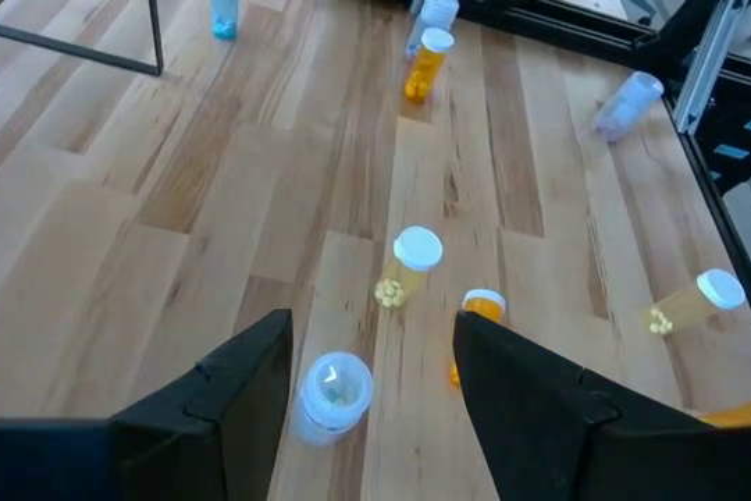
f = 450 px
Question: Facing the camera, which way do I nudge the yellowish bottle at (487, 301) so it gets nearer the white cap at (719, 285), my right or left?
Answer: left

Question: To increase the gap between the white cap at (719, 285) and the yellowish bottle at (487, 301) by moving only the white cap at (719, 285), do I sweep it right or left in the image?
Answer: right

